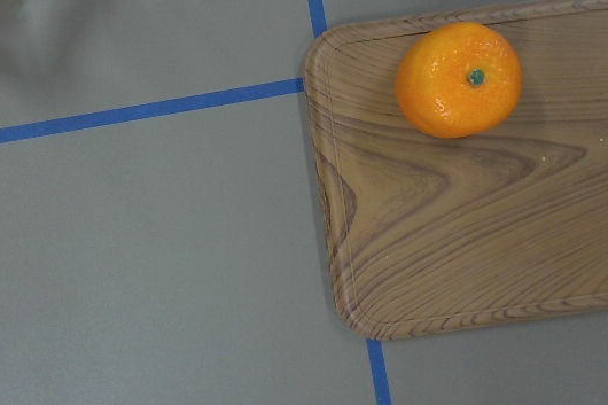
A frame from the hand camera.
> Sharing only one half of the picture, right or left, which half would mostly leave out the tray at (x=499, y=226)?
Left
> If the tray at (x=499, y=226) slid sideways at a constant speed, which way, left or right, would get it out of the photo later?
Left
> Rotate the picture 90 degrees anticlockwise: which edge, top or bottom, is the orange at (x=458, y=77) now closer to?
Top
